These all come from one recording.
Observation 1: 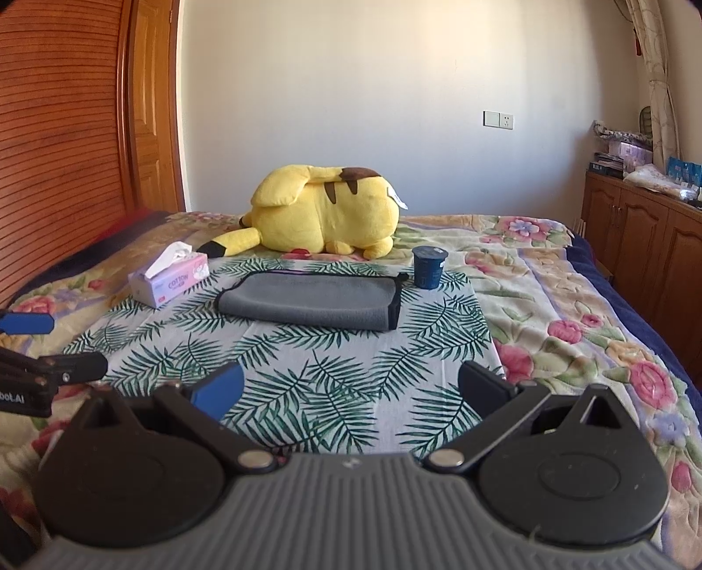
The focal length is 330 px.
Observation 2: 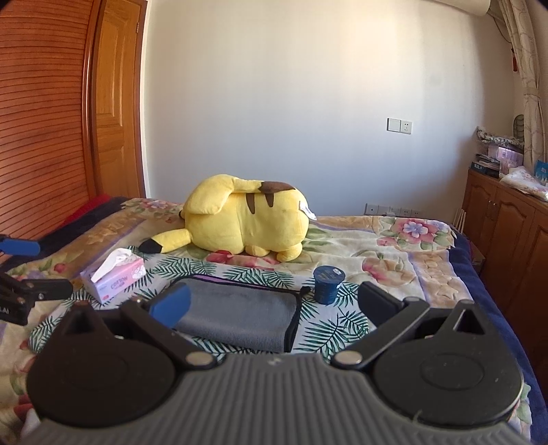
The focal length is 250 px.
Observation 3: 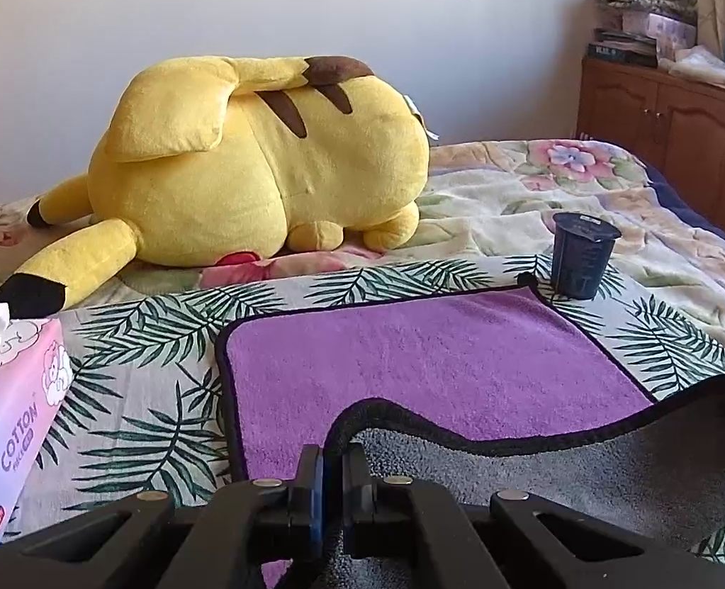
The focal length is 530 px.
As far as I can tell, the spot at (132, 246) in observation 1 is 2.5 ft from the camera.
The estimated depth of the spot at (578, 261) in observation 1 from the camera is 2.6 ft.
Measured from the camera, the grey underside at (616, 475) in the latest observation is 0.7 ft away.
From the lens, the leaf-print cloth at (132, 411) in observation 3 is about 1.0 ft away.
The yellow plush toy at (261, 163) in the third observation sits 1.7 ft from the camera.
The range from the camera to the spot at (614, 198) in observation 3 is 2.7 ft.
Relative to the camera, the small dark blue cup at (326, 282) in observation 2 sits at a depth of 1.6 ft.
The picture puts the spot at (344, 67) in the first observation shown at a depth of 4.8 ft.
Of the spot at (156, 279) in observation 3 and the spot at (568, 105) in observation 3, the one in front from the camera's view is the spot at (156, 279) in observation 3.
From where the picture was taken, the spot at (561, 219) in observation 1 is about 5.2 ft away.
